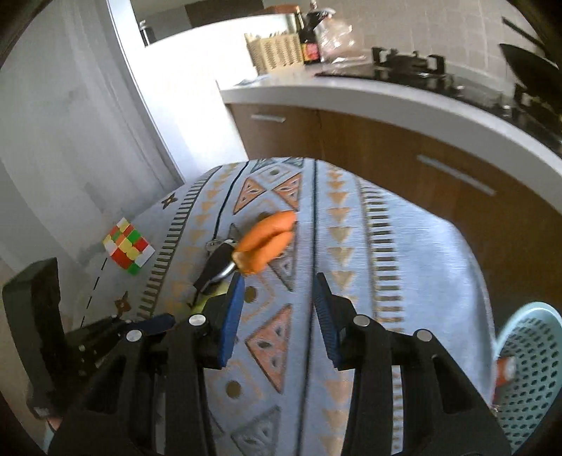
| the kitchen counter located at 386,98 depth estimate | 26 cm. |
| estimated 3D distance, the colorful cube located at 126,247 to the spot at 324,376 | 29 cm. |
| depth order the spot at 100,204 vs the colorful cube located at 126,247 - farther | The spot at 100,204. |
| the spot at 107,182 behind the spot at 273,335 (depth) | 52 cm. |
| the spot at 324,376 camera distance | 15 cm. |
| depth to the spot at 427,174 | 30 cm. |
